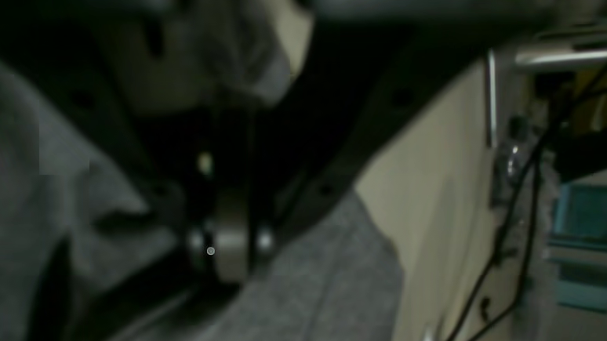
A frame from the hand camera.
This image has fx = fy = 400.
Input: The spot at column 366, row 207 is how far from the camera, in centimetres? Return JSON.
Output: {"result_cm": 29.9}
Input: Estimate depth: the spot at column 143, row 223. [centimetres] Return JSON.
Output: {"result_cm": 12.9}
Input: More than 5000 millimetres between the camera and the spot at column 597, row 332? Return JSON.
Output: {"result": false}
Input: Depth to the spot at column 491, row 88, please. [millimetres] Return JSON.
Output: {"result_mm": 635}
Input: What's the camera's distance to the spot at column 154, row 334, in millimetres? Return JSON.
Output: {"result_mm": 135}
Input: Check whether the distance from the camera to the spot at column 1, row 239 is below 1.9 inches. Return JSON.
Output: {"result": false}
